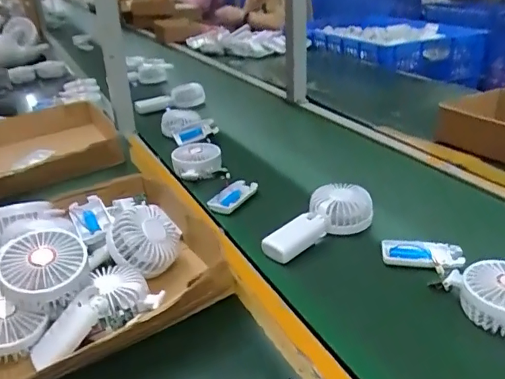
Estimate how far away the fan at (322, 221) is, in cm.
67.0
